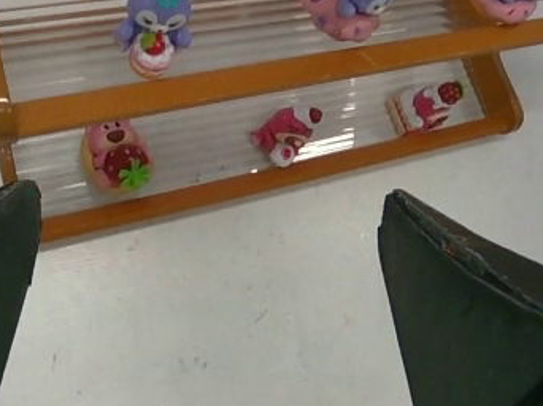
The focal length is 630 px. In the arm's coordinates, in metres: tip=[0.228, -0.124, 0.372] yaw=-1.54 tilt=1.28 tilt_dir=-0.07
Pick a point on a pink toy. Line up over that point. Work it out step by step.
Pink toy: at (283, 137)
Where the gripper would land: (82, 318)
Offset right in the picture ≈ 0.147 m
Offset up in the picture ≈ 0.148 m
Picture right, in the arm's axes = (cos(yaw), sin(yaw)) = (cos(-1.54), sin(-1.54)) = (0.031, -1.000)
Picture up, in the arm's axes = (-sin(yaw), cos(yaw)) = (1.000, 0.031)
Move = offset right * picture right + offset up * picture up = 0.147 * (0.031, -1.000) + 0.148 * (1.000, 0.031) = (0.153, -0.142) m
New position = tip + move = (0.228, -0.124) + (0.153, -0.142) = (0.381, -0.266) m
Length of the move = sqrt(0.153^2 + (-0.142)^2) = 0.209 m
Lined up already (within 0.02 m)? 0.209 >= 0.02, so no
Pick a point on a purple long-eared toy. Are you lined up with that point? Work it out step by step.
Purple long-eared toy: at (159, 7)
Where the gripper would land: (82, 318)
Offset right in the picture ≈ 0.011 m
Offset up in the picture ≈ 0.151 m
Picture right, in the arm's axes = (cos(yaw), sin(yaw)) = (cos(-1.54), sin(-1.54)) = (0.031, -1.000)
Picture up, in the arm's axes = (-sin(yaw), cos(yaw)) = (1.000, 0.031)
Move = offset right * picture right + offset up * picture up = 0.011 * (0.031, -1.000) + 0.151 * (1.000, 0.031) = (0.151, -0.006) m
New position = tip + move = (0.228, -0.124) + (0.151, -0.006) = (0.379, -0.130) m
Length of the move = sqrt(0.151^2 + (-0.006)^2) = 0.151 m
Lined up (within 0.02 m)? 0.151 >= 0.02, so no
